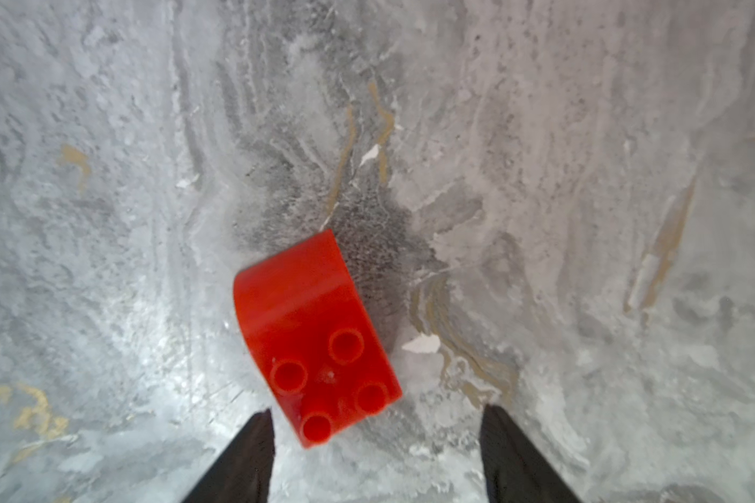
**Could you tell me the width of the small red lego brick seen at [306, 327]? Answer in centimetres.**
Best guess: 3 cm.

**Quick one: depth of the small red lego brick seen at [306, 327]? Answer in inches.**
That's 4 in.

